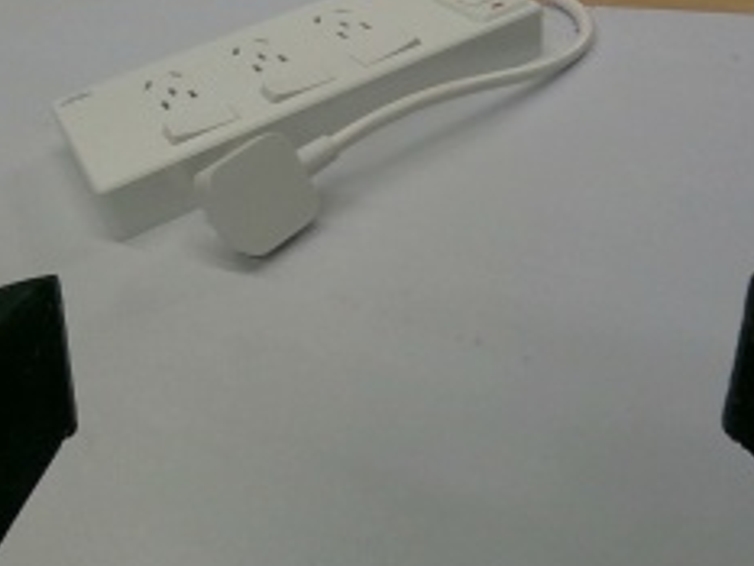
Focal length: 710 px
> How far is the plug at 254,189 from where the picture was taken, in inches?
About 9.6 in
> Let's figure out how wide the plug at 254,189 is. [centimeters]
About 3.9 cm
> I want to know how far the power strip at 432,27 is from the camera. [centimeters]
About 31.8 cm
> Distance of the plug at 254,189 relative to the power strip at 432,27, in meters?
About 0.131 m
